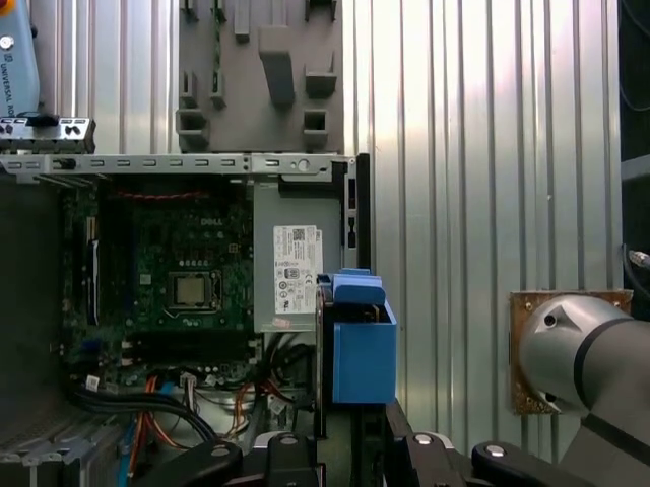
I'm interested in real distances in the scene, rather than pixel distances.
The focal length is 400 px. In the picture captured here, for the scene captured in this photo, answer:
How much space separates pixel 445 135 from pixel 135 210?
403mm

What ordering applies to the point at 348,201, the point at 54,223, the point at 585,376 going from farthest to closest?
the point at 54,223
the point at 585,376
the point at 348,201

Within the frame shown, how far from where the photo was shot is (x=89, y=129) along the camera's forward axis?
1.244ft

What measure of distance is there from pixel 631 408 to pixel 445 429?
0.723ft

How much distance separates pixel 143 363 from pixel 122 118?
1.014 ft

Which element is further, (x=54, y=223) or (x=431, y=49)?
(x=431, y=49)

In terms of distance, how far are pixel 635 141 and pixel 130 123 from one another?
158.7cm

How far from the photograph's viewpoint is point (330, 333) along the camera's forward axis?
12.9 cm

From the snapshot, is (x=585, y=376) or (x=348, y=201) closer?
(x=348, y=201)

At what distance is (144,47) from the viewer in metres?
0.51

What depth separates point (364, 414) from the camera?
0.13 meters

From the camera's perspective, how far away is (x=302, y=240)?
356mm

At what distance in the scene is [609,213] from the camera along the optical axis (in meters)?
0.53

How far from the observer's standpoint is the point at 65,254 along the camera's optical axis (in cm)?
48.2

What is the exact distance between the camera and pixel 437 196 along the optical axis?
521 mm

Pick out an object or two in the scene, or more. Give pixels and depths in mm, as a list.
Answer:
- grey power supply box (295, 275): 355 mm

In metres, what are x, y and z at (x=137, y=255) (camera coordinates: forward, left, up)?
(0.487, 0.229, -0.008)

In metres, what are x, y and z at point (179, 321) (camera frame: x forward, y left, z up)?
(0.486, 0.178, -0.088)
